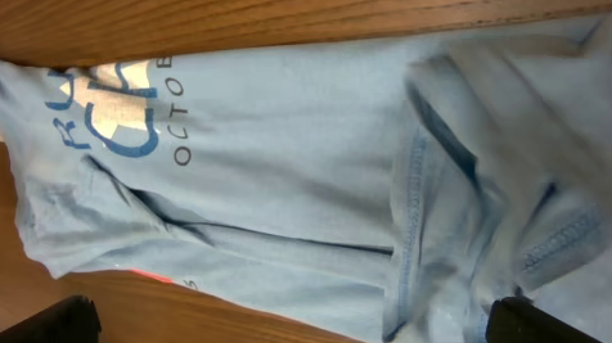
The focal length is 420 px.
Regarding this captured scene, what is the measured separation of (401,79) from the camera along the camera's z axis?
0.670 ft

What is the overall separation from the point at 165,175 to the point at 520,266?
0.740 feet

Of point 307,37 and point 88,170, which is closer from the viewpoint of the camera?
point 307,37

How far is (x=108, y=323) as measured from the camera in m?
0.446

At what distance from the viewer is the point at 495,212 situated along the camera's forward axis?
0.197 meters

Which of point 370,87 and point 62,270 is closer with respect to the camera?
point 370,87

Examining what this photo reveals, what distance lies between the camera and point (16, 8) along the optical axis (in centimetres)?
33.8

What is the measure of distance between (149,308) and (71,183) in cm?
13.9

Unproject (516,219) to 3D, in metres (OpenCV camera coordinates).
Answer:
(0.094, 0.021, 0.189)

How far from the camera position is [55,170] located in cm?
37.3

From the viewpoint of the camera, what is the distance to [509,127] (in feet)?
0.608

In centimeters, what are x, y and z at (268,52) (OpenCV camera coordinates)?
(-2.1, -6.7, 23.4)

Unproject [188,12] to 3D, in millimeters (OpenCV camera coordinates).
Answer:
(-73, -99, 256)

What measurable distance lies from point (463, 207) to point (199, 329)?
0.264 meters

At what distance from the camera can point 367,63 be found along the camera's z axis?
0.686ft

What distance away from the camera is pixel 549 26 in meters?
0.171

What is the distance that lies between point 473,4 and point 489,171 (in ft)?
0.243

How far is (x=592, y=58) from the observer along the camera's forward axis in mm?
164

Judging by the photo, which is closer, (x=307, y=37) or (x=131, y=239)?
(x=307, y=37)

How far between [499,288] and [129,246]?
0.279m

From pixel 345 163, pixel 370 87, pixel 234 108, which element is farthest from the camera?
pixel 234 108

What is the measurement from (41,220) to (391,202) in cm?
36.2

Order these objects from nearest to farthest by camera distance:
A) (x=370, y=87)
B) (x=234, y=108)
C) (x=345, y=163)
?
(x=370, y=87)
(x=345, y=163)
(x=234, y=108)
